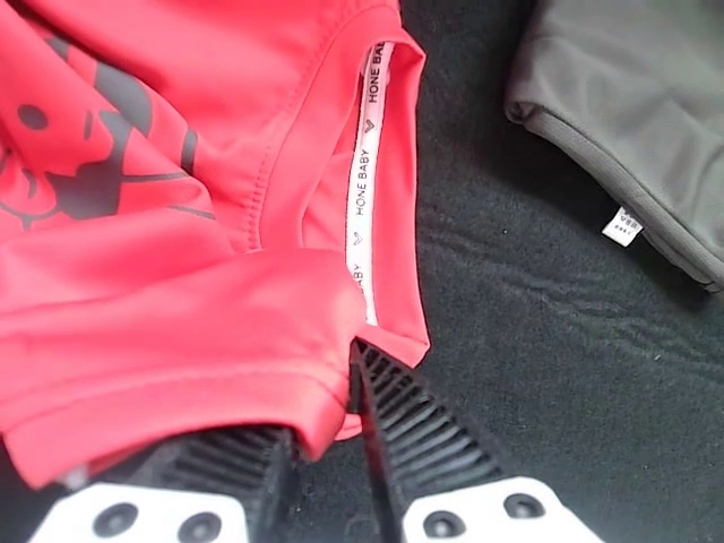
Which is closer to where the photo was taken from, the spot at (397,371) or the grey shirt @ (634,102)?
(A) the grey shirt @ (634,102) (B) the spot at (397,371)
(B)
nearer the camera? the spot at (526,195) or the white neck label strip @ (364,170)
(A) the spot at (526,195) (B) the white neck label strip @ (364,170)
(B)
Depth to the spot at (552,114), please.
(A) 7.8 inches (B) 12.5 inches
(A)
